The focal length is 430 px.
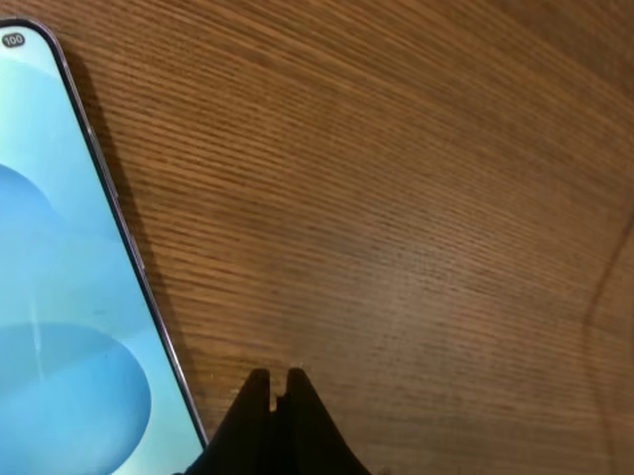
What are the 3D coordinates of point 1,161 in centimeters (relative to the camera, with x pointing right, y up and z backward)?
(-7.6, 1.8, -9.7)

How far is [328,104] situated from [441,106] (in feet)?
0.148

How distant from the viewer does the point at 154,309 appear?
0.385 ft

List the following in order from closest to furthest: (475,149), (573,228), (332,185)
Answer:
(332,185) → (475,149) → (573,228)

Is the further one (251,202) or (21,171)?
(251,202)

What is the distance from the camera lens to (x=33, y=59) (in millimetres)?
96

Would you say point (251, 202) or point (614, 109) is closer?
point (251, 202)

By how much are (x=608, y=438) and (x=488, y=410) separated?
0.296ft

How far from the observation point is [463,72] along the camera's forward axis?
0.161 metres

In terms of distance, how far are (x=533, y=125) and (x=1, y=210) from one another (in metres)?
0.186

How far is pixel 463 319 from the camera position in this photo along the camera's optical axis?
0.582ft

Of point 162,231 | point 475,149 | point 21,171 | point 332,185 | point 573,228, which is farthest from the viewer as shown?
point 573,228

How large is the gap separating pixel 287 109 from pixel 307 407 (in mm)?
93

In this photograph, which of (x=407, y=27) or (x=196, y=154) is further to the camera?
(x=407, y=27)

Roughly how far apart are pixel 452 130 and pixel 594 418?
16.9cm

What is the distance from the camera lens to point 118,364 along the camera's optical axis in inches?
4.53

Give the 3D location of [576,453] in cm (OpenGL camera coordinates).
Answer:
(12.8, -10.7, -22.3)

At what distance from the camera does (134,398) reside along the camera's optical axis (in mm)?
118

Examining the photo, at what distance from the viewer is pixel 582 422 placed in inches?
8.70

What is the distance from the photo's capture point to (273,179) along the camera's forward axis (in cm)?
13.5

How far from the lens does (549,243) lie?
19.2cm

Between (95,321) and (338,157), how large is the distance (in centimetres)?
8.9

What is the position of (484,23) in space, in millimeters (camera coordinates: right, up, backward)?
(61, 78, -162)
